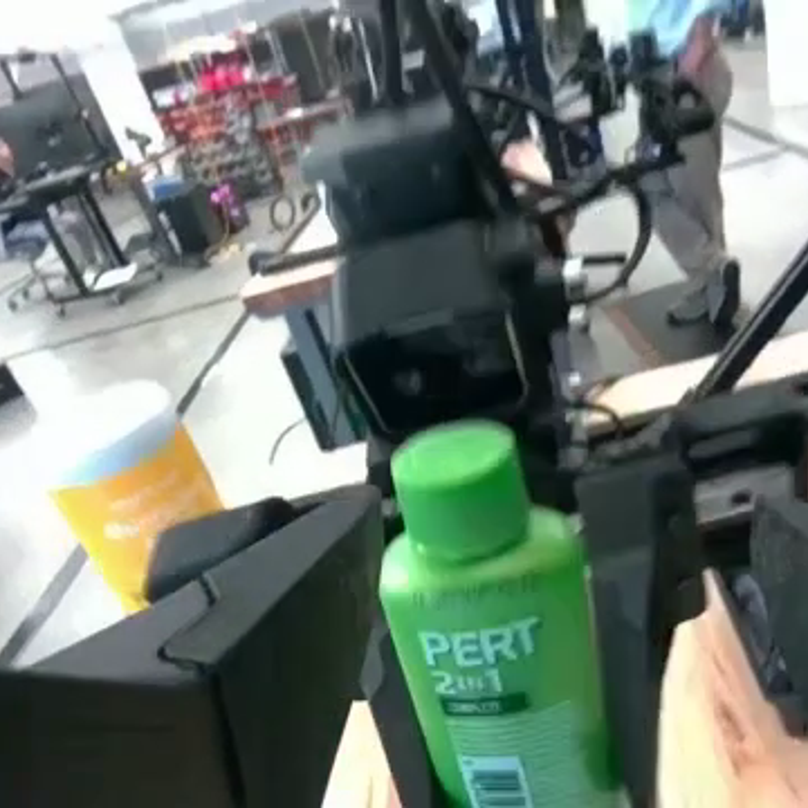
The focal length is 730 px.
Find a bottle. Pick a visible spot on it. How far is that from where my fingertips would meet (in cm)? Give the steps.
Where the fingertips would meet: pixel (571, 538), depth: about 11.0 cm
Bottle: pixel (479, 607), depth: about 12.6 cm
Forward = object depth - fingertip depth = 12.6 - 11.0 = 1.6 cm
Right of the fingertips: about -1.4 cm
Down from the fingertips: about 1.5 cm
Total distance = sqrt(forward^2 + right^2 + down^2) = sqrt(1.6^2 + (-1.4)^2 + 1.5^2) = 2.6 cm
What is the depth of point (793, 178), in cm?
401.0
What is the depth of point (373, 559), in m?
0.103
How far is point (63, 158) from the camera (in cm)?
513.3
